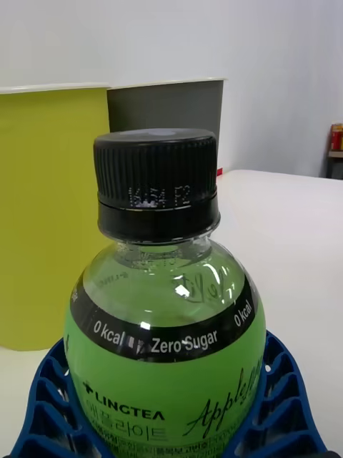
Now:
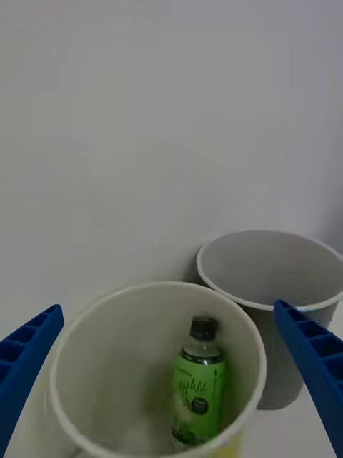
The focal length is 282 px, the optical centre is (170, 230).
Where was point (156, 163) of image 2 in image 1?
out of view
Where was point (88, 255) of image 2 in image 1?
out of view
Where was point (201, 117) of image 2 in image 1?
out of view
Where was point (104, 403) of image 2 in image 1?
out of view
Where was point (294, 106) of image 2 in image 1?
out of view
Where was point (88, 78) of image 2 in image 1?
out of view
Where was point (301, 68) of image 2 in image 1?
out of view
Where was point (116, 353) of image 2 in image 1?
out of view
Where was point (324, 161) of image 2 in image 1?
[227, 47]
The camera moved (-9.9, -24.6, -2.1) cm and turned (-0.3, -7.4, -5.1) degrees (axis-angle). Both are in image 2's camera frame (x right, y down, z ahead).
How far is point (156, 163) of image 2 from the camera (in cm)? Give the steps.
Same point in image 1: out of view, so can't triangulate
Estimated depth ≈ 35.0 cm
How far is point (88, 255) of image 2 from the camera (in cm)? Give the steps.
Same point in image 1: out of view, so can't triangulate
Estimated depth ≈ 32.5 cm
